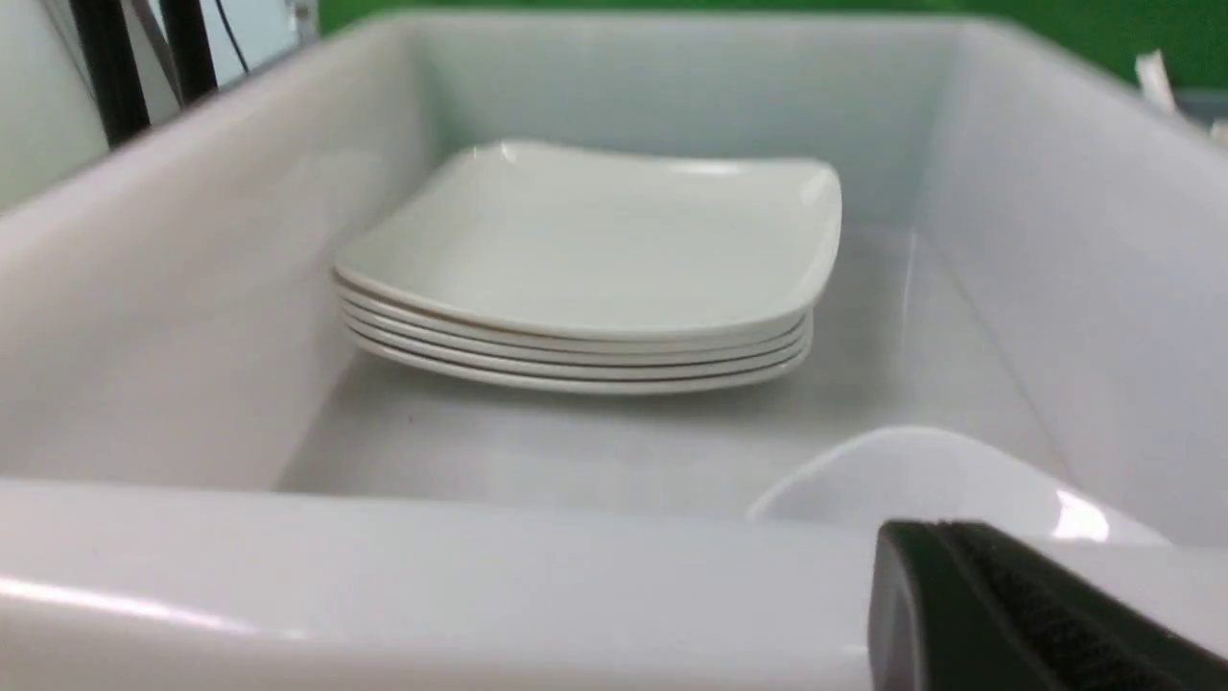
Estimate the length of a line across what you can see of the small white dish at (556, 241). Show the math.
Actual size: about 25.8 cm
Edges: (376, 228), (835, 258)
Size in pixels = sqrt((835 - 376)^2 + (258 - 228)^2) = 460 px
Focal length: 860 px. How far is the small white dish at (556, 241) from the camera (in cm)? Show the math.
Distance from the camera = focal length * actual size / size in pixels = 860 * 25.8 / 460 = 48.2 cm
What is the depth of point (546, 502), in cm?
35.7
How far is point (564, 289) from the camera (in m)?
0.466
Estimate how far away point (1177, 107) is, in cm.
60.3
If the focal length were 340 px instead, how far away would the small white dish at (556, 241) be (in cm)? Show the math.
Distance from the camera = focal length * actual size / size in pixels = 340 * 25.8 / 460 = 19.1 cm
